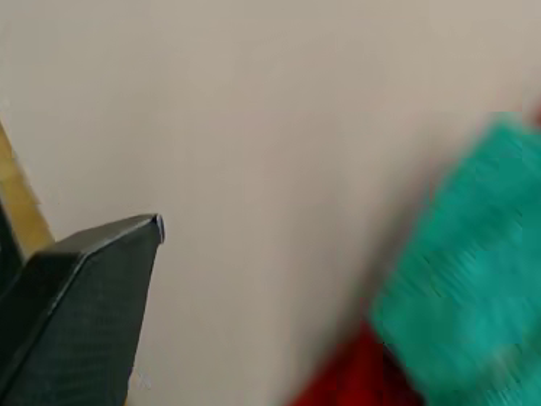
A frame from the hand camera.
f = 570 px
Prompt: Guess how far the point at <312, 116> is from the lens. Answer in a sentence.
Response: The camera is separated from the point at <312, 116> by 192 mm.

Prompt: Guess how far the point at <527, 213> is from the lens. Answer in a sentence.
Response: The camera is separated from the point at <527, 213> by 143 mm.

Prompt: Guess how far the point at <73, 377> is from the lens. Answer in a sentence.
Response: The camera is separated from the point at <73, 377> by 73 mm.

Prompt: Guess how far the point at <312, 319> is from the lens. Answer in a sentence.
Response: The camera is separated from the point at <312, 319> by 158 mm.

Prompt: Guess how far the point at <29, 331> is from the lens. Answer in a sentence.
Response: The camera is separated from the point at <29, 331> by 65 mm.

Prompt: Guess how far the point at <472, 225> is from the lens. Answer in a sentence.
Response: The camera is separated from the point at <472, 225> by 145 mm.

